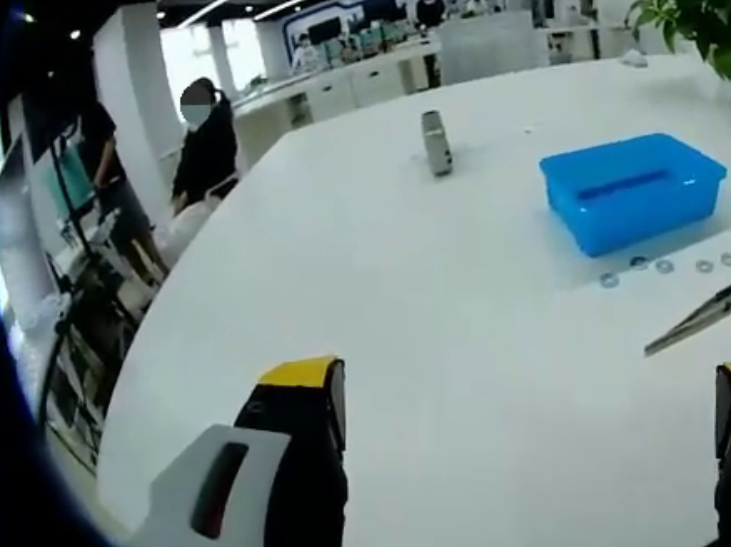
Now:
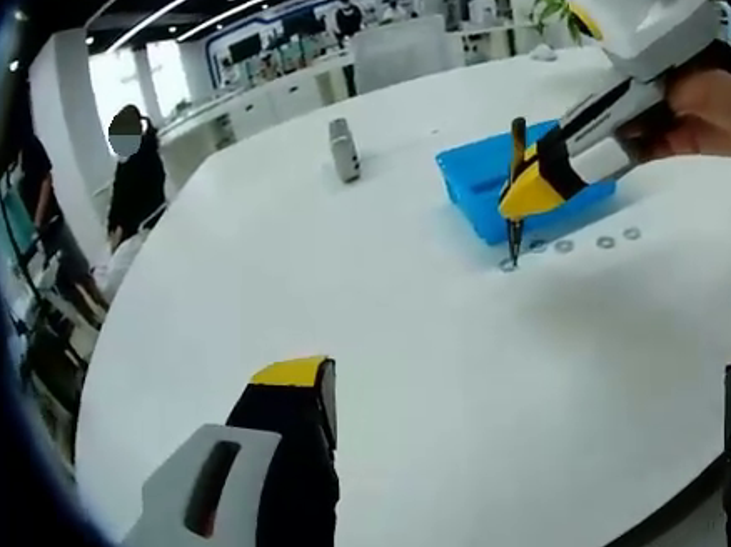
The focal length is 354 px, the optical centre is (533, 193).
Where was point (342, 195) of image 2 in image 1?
[432, 189]
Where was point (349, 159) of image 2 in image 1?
[442, 153]
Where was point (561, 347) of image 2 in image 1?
[657, 371]
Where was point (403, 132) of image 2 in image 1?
[494, 129]
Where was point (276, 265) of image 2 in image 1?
[358, 255]
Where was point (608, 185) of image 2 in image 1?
[707, 206]
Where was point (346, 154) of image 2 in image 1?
[439, 148]
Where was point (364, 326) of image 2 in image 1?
[455, 329]
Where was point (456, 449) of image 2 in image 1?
[543, 465]
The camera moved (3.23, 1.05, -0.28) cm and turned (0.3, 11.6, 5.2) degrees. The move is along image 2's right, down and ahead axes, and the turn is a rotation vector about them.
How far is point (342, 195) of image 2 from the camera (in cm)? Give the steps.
Same point in image 1: (432, 189)
Lens distortion: too large to triangulate
Depth ≈ 43.3 cm
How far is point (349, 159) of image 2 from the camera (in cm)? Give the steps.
Same point in image 1: (442, 153)
Lens distortion: too large to triangulate
Depth ≈ 44.5 cm
